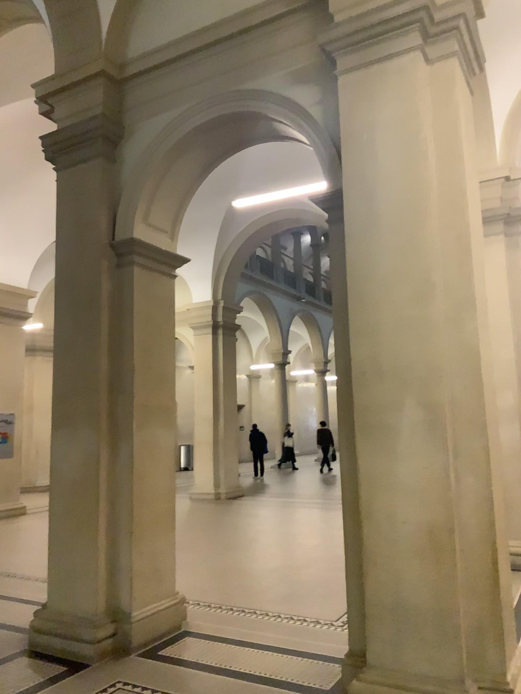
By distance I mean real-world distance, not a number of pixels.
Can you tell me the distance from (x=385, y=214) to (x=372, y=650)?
256cm

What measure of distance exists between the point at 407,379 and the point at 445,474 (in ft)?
1.85

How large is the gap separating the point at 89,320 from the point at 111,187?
115 cm

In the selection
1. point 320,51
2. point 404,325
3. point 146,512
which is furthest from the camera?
point 146,512

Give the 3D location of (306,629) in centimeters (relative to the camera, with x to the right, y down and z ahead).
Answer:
(36, 221, 442)

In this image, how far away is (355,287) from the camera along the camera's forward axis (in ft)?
11.8

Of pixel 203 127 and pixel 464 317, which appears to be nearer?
pixel 464 317

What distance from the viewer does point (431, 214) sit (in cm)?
352

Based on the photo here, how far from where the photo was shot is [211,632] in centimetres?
445

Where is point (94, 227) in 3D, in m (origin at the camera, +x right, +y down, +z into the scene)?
(-1.38, -0.94, 4.85)

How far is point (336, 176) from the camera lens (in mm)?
3740

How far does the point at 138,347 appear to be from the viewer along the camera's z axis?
4.84m

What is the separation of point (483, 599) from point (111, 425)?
9.54ft

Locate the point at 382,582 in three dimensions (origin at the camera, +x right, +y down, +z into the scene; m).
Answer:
(0.71, 1.39, 3.32)

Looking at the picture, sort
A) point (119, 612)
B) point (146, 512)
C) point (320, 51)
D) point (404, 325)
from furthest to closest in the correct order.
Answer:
point (146, 512) > point (119, 612) > point (320, 51) > point (404, 325)

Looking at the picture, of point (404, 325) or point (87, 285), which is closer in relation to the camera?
point (404, 325)

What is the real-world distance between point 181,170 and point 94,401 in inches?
81.5

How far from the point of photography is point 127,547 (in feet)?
14.7

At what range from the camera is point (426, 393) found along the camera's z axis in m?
3.29

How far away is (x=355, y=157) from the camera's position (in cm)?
368

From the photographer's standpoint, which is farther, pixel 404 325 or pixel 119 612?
pixel 119 612

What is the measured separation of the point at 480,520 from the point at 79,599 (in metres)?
3.00

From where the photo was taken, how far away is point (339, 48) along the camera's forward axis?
150 inches
